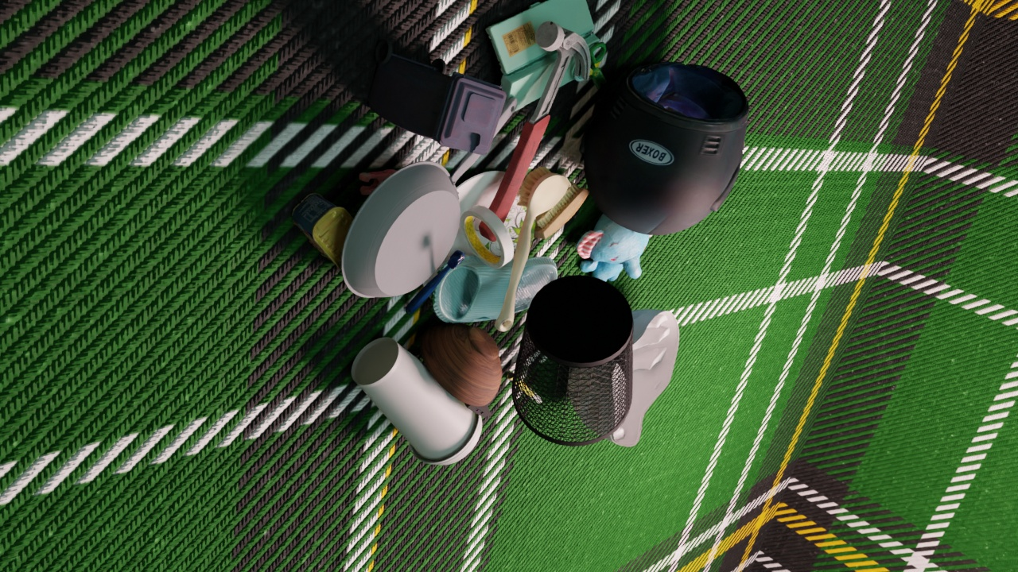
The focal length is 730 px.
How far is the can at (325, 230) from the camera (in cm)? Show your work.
Edge pixels: (292, 212), (340, 261)
True span across the view ≈ 8.7 cm
Apparent span = √((340 − 292)² + (261 − 212)²) = 69 px
Depth = focal length × true span / apparent span = 730 × 8.7 / 69 = 92.0 cm
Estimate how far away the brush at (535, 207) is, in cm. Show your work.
Edge pixels: (557, 174), (495, 326)
True span across the view ≈ 24.4 cm
Apparent span = √((557 − 495)² + (326 − 174)²) = 164 px
Depth = focal length × true span / apparent span = 730 × 24.4 / 164 = 108.6 cm
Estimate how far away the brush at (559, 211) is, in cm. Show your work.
Edge pixels: (584, 188), (536, 238)
True span across the view ≈ 11.6 cm
Apparent span = √((584 − 536)² + (238 − 188)²) = 69 px
Depth = focal length × true span / apparent span = 730 × 11.6 / 69 = 122.7 cm
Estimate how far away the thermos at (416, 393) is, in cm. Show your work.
Edge pixels: (358, 352), (468, 454)
True span across the view ≈ 23.0 cm
Apparent span = √((468 − 358)² + (454 − 352)²) = 150 px
Depth = focal length × true span / apparent span = 730 × 23.0 / 150 = 111.9 cm
